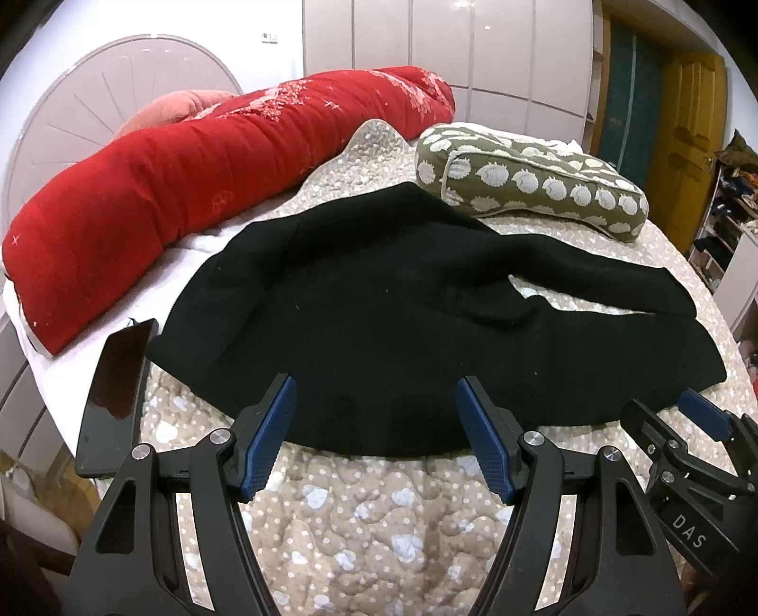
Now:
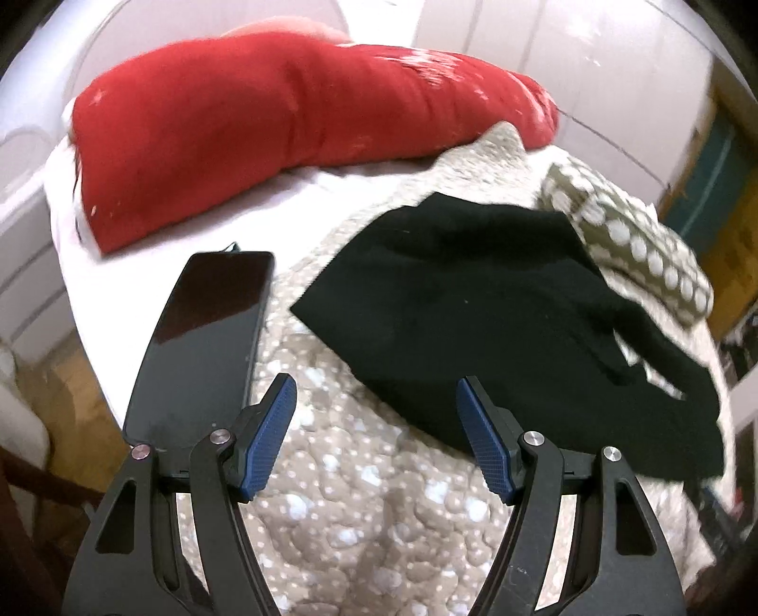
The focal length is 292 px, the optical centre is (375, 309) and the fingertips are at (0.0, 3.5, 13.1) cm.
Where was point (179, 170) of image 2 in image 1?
[83, 277]
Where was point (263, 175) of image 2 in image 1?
[150, 257]
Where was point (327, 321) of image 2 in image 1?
[168, 359]
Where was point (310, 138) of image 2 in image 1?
[172, 215]
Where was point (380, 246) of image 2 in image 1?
[206, 287]
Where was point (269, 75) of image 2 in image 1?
[121, 178]
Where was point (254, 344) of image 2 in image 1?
[141, 389]
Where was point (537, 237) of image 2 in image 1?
[378, 218]
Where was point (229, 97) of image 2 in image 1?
[97, 210]
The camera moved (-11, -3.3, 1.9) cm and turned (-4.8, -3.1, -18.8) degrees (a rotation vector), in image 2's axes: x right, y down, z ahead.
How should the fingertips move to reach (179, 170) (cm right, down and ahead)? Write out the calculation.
Match in image 1: (83, 277)
Lens distortion: too large to triangulate
Depth by eye ≈ 17.8 cm
Right of the camera ≈ -15.8 cm
Down from the camera ≈ -11.3 cm
From the fingertips = (right, down, depth) − fingertips = (-15.8, -11.3, 17.8) − (0.0, 3.5, 13.1) = (-15.8, -14.8, 4.7) cm
Between the fingers? no
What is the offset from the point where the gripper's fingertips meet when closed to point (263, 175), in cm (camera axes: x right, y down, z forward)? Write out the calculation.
Match in image 1: (150, 257)
Lens distortion: too large to triangulate
Depth by eye ≈ 26.5 cm
Right of the camera ≈ -11.6 cm
Down from the camera ≈ -14.0 cm
From the fingertips = (right, down, depth) − fingertips = (-11.6, -14.0, 26.5) − (0.0, 3.5, 13.1) = (-11.6, -17.5, 13.4) cm
Between the fingers? no
